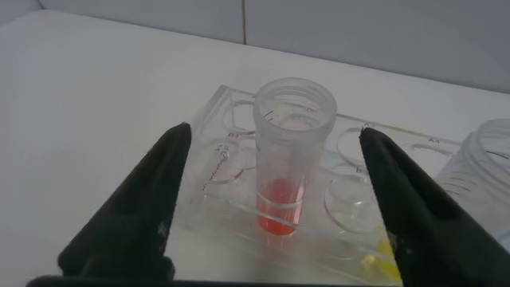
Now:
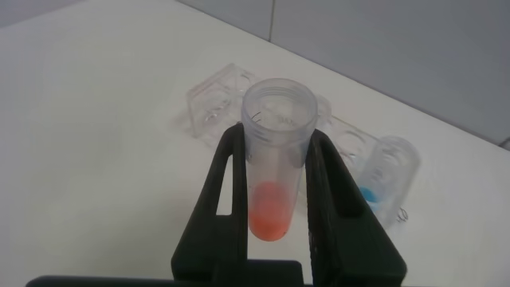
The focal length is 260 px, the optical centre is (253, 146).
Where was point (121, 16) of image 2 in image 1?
[23, 52]
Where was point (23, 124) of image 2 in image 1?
out of view
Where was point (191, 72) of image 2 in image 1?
[150, 110]
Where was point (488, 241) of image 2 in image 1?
out of view
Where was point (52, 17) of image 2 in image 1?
out of view
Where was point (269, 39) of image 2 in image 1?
[244, 41]
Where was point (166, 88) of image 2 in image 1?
[115, 146]
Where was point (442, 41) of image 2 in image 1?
out of view
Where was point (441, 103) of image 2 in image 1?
out of view
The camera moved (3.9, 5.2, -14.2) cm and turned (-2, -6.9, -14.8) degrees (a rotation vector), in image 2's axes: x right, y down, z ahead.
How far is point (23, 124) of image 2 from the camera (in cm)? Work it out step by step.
Match in image 1: out of view, so can't triangulate
Depth ≈ 33.6 cm
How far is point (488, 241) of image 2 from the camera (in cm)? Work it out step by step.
Match in image 1: out of view, so can't triangulate
Depth ≈ 27.2 cm
